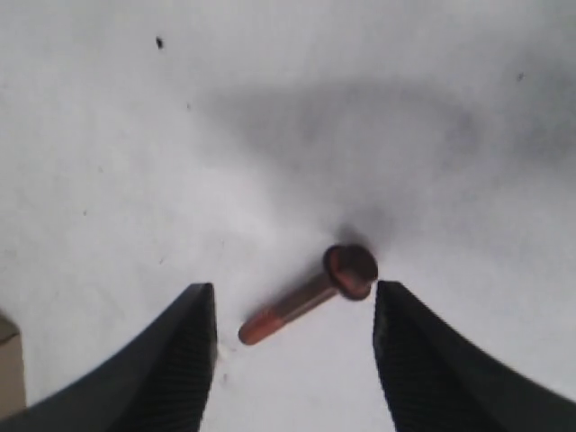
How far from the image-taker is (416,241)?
14.7 cm

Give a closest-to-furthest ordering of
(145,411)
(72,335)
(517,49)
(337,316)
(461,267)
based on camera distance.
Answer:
(145,411), (517,49), (461,267), (337,316), (72,335)

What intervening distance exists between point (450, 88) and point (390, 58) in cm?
1.9

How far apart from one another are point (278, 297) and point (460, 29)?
0.383ft

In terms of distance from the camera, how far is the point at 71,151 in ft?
0.638

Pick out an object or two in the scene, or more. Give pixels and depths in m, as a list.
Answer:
- copper-coloured bolt (310,295): 0.167 m

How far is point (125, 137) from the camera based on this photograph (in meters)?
0.179

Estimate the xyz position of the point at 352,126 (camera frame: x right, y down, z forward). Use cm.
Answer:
(2.0, -2.2, 14.0)

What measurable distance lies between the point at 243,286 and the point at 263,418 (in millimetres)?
76

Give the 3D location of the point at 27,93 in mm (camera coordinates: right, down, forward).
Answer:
(-111, -44, 191)

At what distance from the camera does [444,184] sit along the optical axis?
136 mm

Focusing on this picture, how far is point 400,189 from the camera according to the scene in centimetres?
14.2

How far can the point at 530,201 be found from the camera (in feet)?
0.422

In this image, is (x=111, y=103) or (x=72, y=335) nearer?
(x=111, y=103)

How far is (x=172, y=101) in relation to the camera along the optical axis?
16.3cm

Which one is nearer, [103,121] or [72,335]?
[103,121]

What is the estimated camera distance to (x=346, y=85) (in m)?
0.136

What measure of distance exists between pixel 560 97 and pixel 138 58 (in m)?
0.135
